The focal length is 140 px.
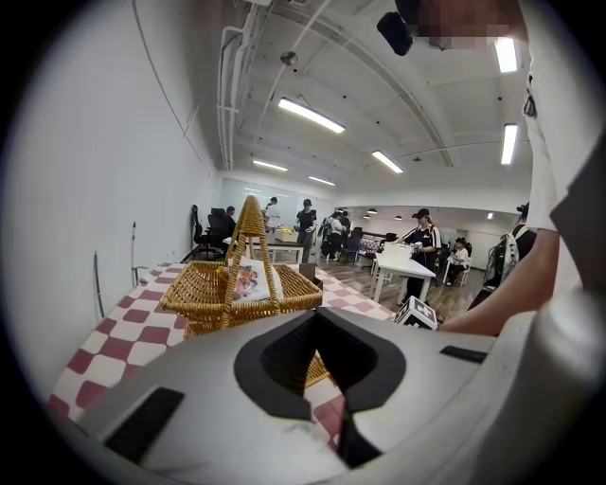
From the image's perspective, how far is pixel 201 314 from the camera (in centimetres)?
11.4

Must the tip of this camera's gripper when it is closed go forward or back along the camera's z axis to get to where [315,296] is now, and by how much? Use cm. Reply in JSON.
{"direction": "forward", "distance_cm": 7.7}

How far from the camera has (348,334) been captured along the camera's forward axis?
6.7cm

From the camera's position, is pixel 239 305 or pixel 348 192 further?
pixel 348 192

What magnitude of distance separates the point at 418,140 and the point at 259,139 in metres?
4.526

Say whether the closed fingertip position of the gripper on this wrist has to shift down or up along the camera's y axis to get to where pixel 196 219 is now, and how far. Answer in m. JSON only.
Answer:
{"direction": "up", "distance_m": 0.457}

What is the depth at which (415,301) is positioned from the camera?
23.9 cm

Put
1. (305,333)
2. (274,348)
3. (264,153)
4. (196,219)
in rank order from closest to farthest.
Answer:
(274,348), (305,333), (196,219), (264,153)

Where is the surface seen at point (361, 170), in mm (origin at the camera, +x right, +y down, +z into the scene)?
(1808, -2545, 4959)

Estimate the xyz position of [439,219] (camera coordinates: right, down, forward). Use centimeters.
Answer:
(398.5, -59.9, 361.6)

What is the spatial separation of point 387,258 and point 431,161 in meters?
3.804

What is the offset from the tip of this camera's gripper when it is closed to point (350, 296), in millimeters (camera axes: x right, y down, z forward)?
(169, 224, 525)

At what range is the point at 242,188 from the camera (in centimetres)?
467.2

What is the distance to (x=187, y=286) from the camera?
6.10 inches

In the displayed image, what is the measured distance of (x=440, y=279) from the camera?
3288 millimetres

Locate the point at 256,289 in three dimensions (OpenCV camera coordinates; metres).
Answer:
(-0.082, 0.074, 0.191)

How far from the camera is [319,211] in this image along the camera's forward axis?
552.3cm

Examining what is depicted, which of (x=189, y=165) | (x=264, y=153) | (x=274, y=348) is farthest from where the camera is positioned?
(x=264, y=153)

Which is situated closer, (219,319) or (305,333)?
(305,333)

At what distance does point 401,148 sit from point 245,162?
16.558 ft

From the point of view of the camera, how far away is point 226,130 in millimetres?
2224

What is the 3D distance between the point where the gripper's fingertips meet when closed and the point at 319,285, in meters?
0.437

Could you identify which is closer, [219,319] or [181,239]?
[219,319]

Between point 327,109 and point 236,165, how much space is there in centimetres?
367.6

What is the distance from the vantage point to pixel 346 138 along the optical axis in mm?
3394

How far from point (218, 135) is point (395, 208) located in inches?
230.73

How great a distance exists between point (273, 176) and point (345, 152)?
266.9 centimetres
